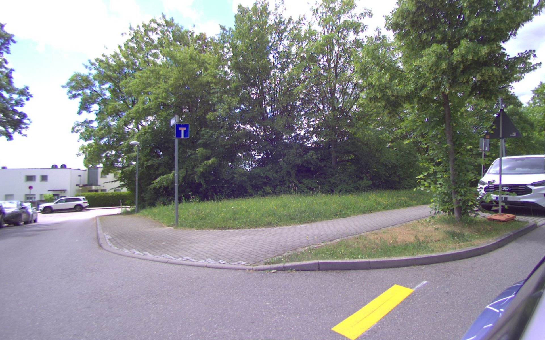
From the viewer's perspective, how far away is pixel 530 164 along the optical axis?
10.4m

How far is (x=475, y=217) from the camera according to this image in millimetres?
7908

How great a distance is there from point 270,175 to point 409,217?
9.30 meters

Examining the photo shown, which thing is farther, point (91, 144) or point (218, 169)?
point (91, 144)

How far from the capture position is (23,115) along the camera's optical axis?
607 inches

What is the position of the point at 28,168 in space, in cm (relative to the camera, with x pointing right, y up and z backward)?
(-3474, -23, -4069)

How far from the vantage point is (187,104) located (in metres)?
19.3

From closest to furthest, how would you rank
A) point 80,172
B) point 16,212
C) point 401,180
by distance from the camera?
point 16,212, point 401,180, point 80,172

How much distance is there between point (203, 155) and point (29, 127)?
1139cm

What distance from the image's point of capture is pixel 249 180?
668 inches

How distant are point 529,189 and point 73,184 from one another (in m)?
49.8

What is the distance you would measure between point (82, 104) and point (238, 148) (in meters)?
12.9

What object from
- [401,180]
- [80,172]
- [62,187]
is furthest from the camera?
[80,172]

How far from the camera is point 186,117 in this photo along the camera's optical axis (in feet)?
58.4

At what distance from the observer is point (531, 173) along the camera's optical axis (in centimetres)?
892

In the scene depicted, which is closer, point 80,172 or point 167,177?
point 167,177

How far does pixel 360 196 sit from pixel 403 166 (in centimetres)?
840

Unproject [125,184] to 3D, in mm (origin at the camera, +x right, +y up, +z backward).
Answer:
(-11066, -1290, -21807)

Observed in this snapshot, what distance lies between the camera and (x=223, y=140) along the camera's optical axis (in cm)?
1663

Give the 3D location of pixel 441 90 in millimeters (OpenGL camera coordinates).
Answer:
(4305, 1832, -7034)

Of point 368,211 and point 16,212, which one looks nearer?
point 368,211

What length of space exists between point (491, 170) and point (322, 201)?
6.27 metres

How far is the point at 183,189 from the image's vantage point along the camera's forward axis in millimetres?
16243
